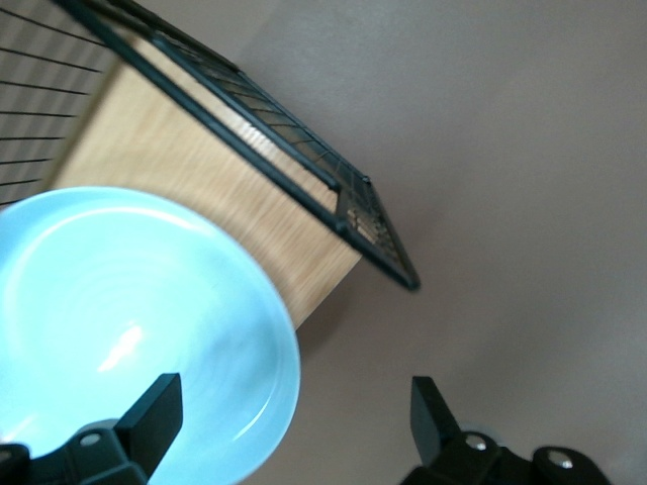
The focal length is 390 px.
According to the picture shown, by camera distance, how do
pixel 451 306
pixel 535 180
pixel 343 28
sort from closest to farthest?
pixel 343 28
pixel 535 180
pixel 451 306

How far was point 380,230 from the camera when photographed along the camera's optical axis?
0.615ft

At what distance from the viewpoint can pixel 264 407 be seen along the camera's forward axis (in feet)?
0.643

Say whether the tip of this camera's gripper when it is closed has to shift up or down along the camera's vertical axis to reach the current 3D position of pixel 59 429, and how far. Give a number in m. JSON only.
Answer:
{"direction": "down", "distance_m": 0.033}

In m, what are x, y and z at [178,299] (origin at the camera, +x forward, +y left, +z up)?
(0.191, 0.072, -0.027)

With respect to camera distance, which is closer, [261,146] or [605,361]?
[261,146]

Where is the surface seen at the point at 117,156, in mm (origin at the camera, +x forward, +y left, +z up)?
(173, 93, 39)

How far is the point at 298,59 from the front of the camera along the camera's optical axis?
0.324 metres

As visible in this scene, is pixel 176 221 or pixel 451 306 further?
pixel 451 306

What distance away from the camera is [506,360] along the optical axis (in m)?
0.384

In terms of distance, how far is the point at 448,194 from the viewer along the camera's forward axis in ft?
1.135

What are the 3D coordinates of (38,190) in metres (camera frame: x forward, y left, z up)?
(0.181, 0.134, 0.025)

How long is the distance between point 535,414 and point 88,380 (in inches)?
15.93

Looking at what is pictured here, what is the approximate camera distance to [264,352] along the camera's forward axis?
191 mm

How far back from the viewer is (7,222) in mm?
165

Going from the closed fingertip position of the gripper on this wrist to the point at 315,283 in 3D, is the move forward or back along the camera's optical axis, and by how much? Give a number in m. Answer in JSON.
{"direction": "forward", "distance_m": 0.028}

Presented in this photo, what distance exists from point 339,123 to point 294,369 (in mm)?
225

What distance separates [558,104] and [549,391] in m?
0.275

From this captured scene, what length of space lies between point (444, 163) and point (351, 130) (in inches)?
3.36

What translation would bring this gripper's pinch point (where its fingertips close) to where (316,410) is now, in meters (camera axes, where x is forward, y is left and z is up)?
(0.248, -0.001, -0.116)

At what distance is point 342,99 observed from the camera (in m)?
0.330

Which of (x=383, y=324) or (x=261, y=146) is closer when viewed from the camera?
(x=261, y=146)

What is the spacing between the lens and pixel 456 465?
0.096 metres

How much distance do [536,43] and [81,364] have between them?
0.385 meters

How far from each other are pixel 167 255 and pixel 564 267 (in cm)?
34.1

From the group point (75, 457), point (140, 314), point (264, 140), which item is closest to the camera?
point (75, 457)

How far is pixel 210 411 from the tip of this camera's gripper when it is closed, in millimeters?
66
